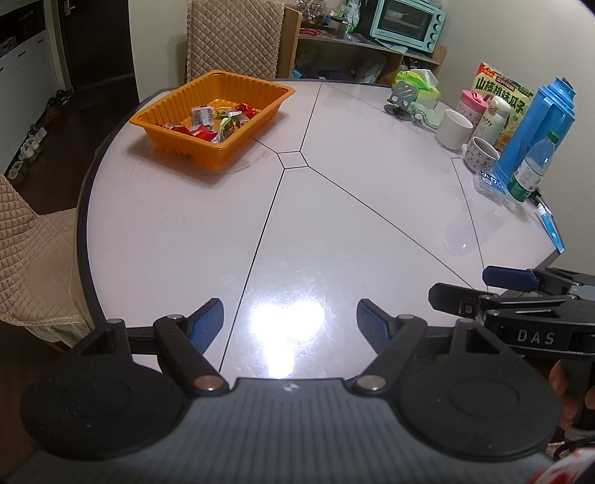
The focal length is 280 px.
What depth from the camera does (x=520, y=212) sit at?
530mm

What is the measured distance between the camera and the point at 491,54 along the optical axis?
876 millimetres

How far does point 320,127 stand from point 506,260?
48.2 centimetres

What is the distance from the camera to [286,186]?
1.455 ft

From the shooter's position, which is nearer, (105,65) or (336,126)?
(336,126)

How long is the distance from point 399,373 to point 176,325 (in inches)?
2.93

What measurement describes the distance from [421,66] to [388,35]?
32.2cm

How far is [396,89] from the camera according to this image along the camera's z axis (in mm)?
640

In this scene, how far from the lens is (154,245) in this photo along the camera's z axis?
347 millimetres

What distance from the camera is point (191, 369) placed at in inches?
2.53

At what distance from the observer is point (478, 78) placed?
60.3 cm

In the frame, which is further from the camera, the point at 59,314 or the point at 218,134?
the point at 59,314

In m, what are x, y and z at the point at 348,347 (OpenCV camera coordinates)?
(0.067, 0.131, 0.303)

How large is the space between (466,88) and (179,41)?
1535mm

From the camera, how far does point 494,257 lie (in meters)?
0.42

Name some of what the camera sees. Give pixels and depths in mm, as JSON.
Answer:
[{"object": "round table", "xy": [335, 223], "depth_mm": 412}, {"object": "orange tray", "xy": [212, 115], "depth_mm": 505}]

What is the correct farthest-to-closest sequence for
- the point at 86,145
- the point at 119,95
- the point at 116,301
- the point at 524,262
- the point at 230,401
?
the point at 119,95 > the point at 86,145 > the point at 524,262 > the point at 116,301 > the point at 230,401

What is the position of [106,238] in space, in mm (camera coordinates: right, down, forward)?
(-267, 4, 339)
